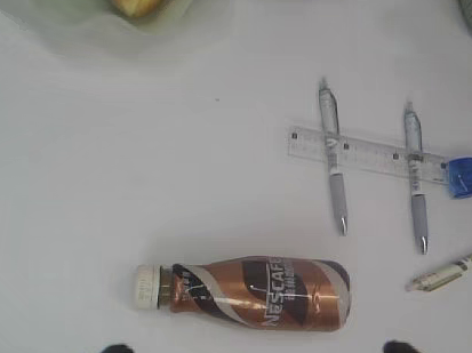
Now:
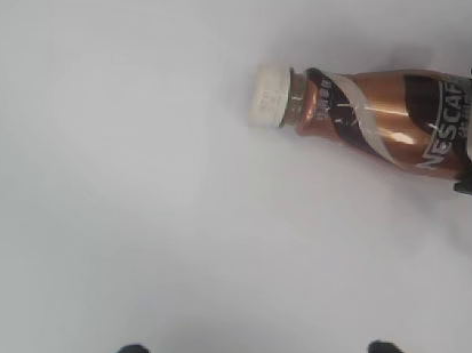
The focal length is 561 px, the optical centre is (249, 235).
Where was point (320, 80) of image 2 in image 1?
[181, 272]
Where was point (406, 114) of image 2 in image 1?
[245, 288]
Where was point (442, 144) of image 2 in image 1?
[276, 306]
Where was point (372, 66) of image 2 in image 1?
[224, 254]
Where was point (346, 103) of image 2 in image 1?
[201, 285]
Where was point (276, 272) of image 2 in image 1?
out of view
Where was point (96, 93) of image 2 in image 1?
[11, 303]
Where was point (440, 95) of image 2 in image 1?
[268, 272]
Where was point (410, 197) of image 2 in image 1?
[271, 346]
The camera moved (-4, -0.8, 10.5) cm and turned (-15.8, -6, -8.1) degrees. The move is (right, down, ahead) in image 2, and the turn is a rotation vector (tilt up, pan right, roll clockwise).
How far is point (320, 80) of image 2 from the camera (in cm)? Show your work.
In image 1: (181, 272)
Lens distortion: small
Corrected for the turn = (181, 272) rotated by (15.8, 6, 8.1) degrees = (246, 110)
Parallax in x = 246 - 320 = -74 px
Pixels from centre = 246 - 249 = -3 px
Depth = (focal length * move right - pixels from centre * move ahead) / parallax = (561 * (-4) - (-3) * 10.5) / (-74) = (-2244 - (-31.5)) / (-74) = -2212.5 / (-74) = 29.9 cm
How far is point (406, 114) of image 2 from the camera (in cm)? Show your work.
In image 1: (245, 288)
Lens distortion: small
Corrected for the turn = (245, 288) rotated by (15.8, 6, 8.1) degrees = (308, 135)
Parallax in x = 308 - 406 = -98 px
Pixels from centre = 308 - 249 = 59 px
Depth = (focal length * move right - pixels from centre * move ahead) / parallax = (561 * (-4) - 59 * 10.5) / (-98) = (-2244 - 619.5) / (-98) = -2863.5 / (-98) = 29.2 cm
